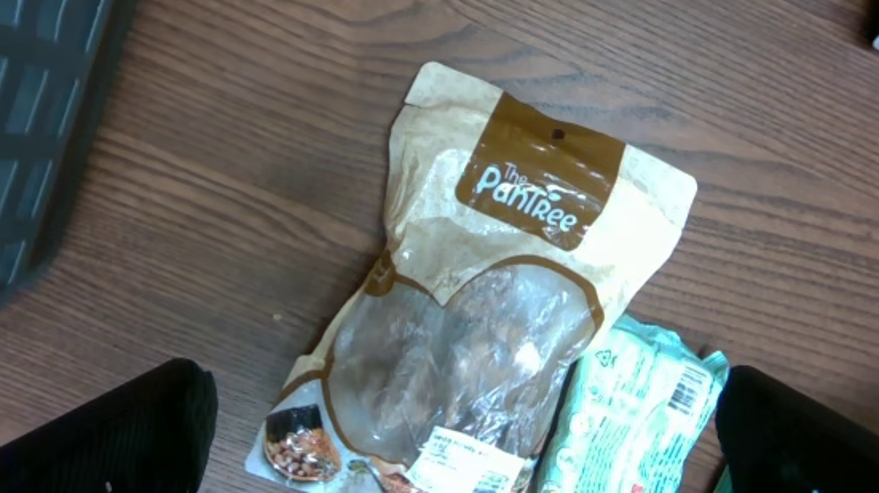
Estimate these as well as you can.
After giving the photo a quarter turn to the right, is the gripper above or below the teal packet near [643, 391]? Above
Which half, bottom or top, does the teal packet near [643, 391] occupy after the frame is given a three-quarter turn clockwise? Top
